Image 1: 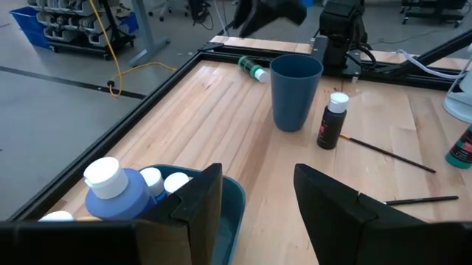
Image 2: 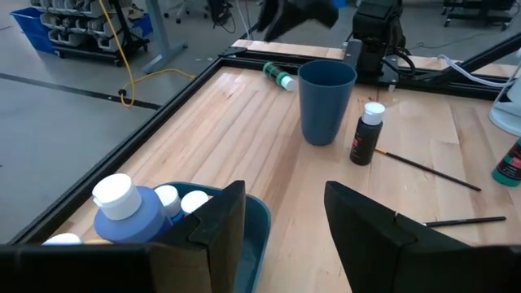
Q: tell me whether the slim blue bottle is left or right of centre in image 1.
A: Left.
